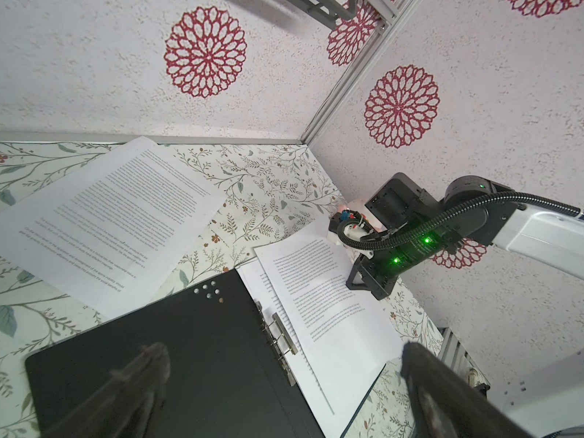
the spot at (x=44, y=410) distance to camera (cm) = 24.2
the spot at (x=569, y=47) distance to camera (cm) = 49.6
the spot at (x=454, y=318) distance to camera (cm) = 72.3
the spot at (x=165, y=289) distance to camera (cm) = 36.6
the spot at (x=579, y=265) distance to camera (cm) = 27.3
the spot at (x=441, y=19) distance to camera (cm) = 61.7
